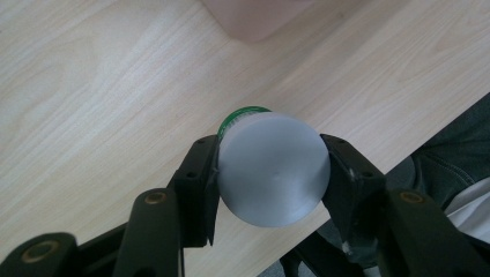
the small container at 273,158 how wide
Answer in a sentence. -> My estimate is 4.0 cm.
